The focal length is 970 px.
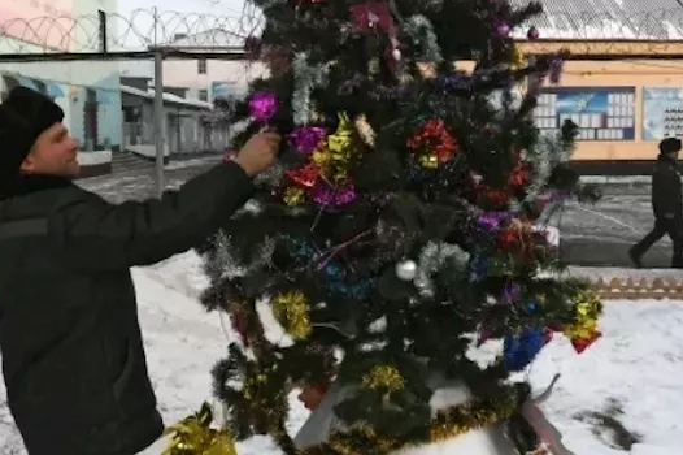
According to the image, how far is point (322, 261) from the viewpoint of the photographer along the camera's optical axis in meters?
2.45

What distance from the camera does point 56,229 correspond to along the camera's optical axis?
2532 millimetres

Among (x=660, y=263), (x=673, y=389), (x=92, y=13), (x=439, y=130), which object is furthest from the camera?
(x=92, y=13)

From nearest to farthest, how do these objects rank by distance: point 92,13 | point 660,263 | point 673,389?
1. point 673,389
2. point 660,263
3. point 92,13

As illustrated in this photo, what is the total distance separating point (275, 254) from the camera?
2.50m

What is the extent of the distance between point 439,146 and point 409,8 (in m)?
0.41

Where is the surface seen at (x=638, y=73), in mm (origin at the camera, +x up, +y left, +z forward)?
(4128, -7969, 25887)

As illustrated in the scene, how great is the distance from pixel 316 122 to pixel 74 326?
2.79 feet

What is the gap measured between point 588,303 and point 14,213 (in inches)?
60.6

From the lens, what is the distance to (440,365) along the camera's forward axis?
2.48m

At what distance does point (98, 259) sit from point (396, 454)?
3.01 feet

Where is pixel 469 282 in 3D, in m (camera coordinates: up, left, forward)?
(-0.14, -0.32, 2.41)

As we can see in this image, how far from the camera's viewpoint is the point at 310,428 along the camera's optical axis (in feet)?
8.62

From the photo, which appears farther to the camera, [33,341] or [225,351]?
[225,351]

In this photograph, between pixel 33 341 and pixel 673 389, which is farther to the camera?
pixel 673 389

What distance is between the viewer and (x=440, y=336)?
2.44 m

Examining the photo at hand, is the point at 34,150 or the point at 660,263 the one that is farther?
the point at 660,263

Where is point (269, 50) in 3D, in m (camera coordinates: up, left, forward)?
(0.47, 0.19, 2.58)

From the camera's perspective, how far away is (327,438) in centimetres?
248

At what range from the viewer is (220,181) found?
2.41m

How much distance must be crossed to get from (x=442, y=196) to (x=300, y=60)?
19.4 inches

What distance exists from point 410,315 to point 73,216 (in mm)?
913

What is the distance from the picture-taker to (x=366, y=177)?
2356mm
